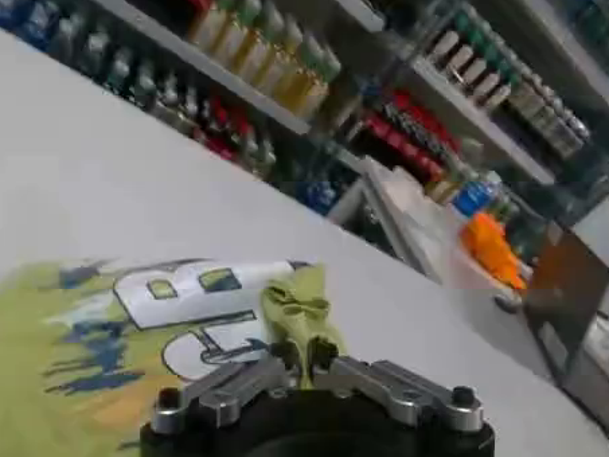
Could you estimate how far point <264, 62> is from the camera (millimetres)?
1257
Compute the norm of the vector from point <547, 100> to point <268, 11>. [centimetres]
101.7
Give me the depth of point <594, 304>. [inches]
32.8
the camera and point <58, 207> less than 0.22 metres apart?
No.
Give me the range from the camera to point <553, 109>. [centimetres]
161.3
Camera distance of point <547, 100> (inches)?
62.6
